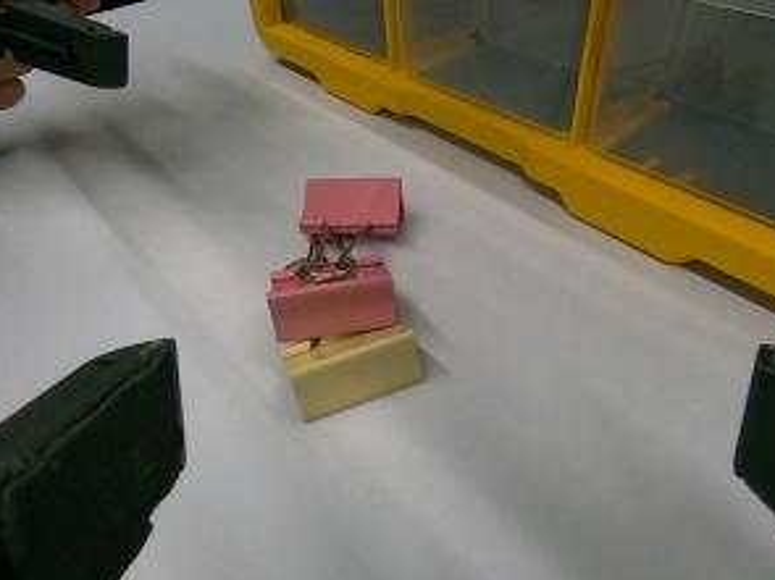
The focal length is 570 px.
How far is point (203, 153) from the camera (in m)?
0.316
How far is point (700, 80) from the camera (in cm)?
19.2
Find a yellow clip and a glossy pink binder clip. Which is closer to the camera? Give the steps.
Yellow clip: pixel (345, 371), depth ~ 17.9 cm
Glossy pink binder clip: pixel (353, 206), depth ~ 23.9 cm
Compare the depths: 17.9 < 23.9
Closer: yellow clip
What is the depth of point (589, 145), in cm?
23.9
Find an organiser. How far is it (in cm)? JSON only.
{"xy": [731, 127], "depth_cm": 19.3}
